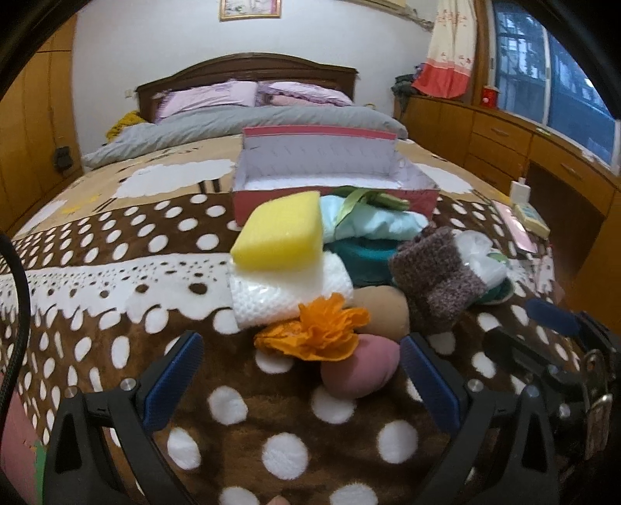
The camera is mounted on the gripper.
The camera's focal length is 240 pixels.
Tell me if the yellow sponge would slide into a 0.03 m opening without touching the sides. no
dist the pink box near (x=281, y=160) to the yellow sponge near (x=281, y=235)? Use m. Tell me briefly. Best guess: 0.294 m.
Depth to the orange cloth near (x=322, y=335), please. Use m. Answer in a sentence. The orange cloth near (x=322, y=335) sits about 0.108 m away.
